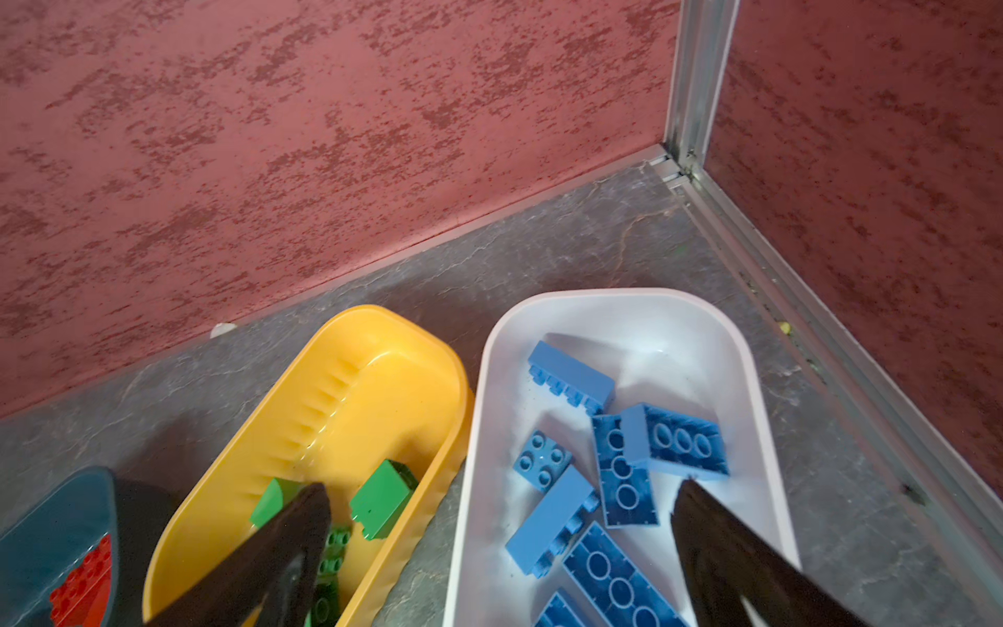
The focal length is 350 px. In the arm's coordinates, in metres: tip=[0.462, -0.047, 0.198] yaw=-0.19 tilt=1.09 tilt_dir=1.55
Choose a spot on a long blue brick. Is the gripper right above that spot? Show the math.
Long blue brick: at (551, 525)
Where the gripper would land: (568, 536)
Offset right in the image ~ -0.008 m
Offset up in the image ~ 0.006 m
Image right, in the arm's axes = (cos(yaw), sin(yaw)) = (cos(-0.19), sin(-0.19)) = (0.982, -0.189)
Image up, in the arm's axes = (-sin(yaw), cos(yaw)) = (0.189, 0.982)
Move = offset right * image right + offset up * image up = -0.008 * (0.982, -0.189) + 0.006 * (0.189, 0.982) = (-0.007, 0.007) m
New position = tip + move = (0.462, -0.047) + (-0.007, 0.007) = (0.455, -0.040) m
Distance to move = sqrt((-0.007)**2 + 0.007**2) = 0.010 m
Lined up (within 0.02 m)? 0.010 < 0.02, so yes
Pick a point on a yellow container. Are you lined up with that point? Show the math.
Yellow container: at (371, 397)
Where the gripper would land: (568, 536)
Offset right in the image ~ -0.174 m
Offset up in the image ~ 0.109 m
Image right, in the arm's axes = (cos(yaw), sin(yaw)) = (cos(-0.19), sin(-0.19)) = (0.982, -0.189)
Image up, in the arm's axes = (-sin(yaw), cos(yaw)) = (0.189, 0.982)
Move = offset right * image right + offset up * image up = -0.174 * (0.982, -0.189) + 0.109 * (0.189, 0.982) = (-0.150, 0.140) m
New position = tip + move = (0.462, -0.047) + (-0.150, 0.140) = (0.312, 0.093) m
Distance to move = sqrt((-0.150)**2 + 0.140**2) = 0.205 m
Lined up (within 0.02 m)? 0.205 >= 0.02, so no
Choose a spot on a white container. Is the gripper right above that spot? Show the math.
White container: at (656, 338)
Where the gripper would land: (568, 536)
Offset right in the image ~ 0.081 m
Offset up in the image ~ 0.119 m
Image right, in the arm's axes = (cos(yaw), sin(yaw)) = (cos(-0.19), sin(-0.19)) = (0.982, -0.189)
Image up, in the arm's axes = (-sin(yaw), cos(yaw)) = (0.189, 0.982)
Move = offset right * image right + offset up * image up = 0.081 * (0.982, -0.189) + 0.119 * (0.189, 0.982) = (0.102, 0.102) m
New position = tip + move = (0.462, -0.047) + (0.102, 0.102) = (0.564, 0.055) m
Distance to move = sqrt(0.102**2 + 0.102**2) = 0.144 m
Lined up (within 0.02 m)? 0.144 >= 0.02, so no
